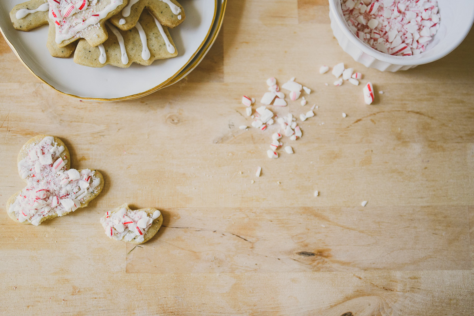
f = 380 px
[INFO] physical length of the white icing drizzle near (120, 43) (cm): 3.7
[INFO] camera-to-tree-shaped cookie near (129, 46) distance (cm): 31.0
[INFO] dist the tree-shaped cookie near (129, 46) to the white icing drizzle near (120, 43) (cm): 0.7
